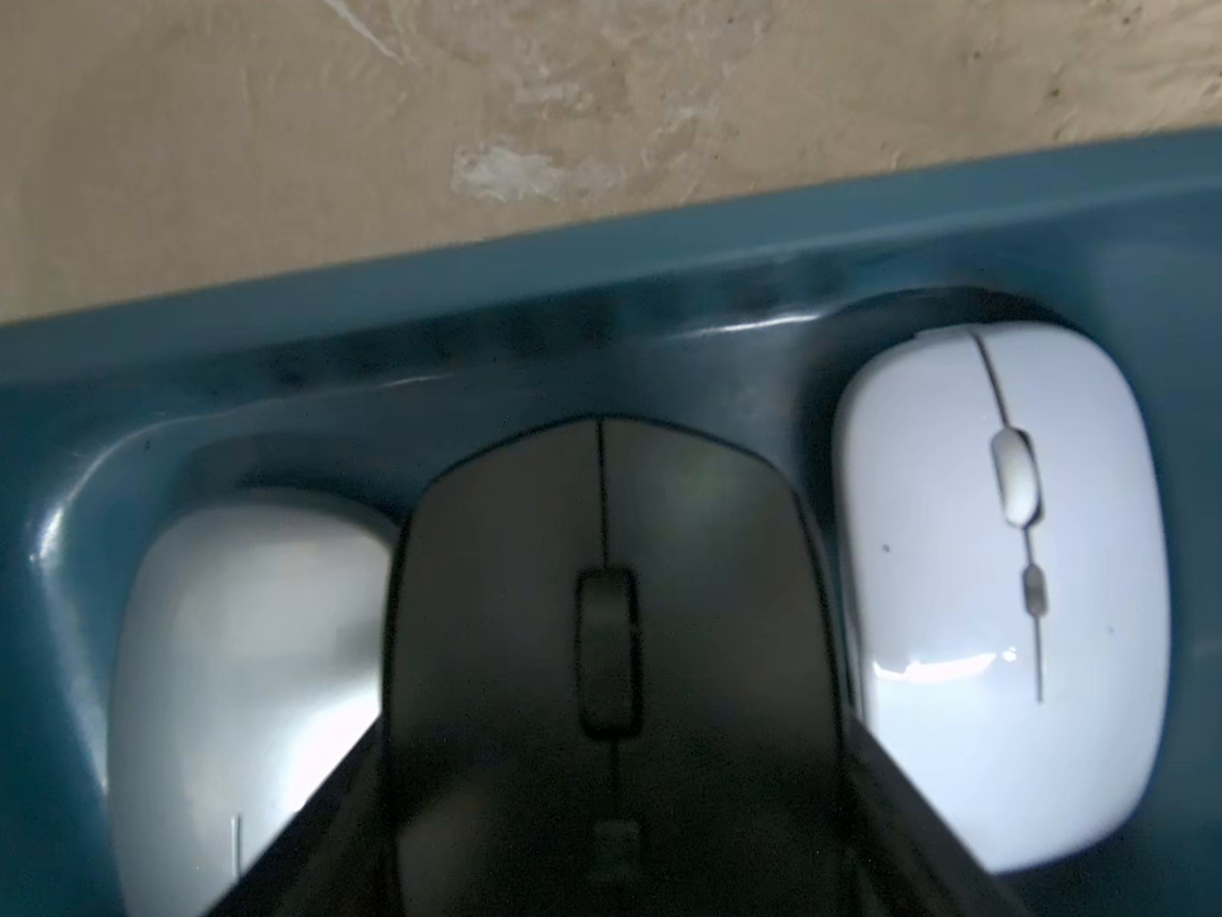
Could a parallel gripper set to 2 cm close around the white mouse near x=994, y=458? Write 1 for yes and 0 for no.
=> 0
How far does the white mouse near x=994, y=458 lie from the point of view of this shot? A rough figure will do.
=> The depth is 10 cm.
